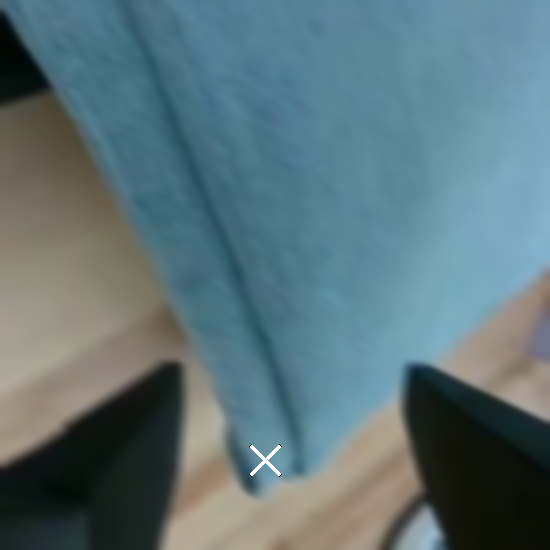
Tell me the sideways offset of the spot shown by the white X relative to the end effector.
left 0.4cm
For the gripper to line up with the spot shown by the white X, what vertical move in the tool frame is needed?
down 4.8cm
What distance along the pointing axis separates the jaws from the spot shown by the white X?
approximately 3.9cm
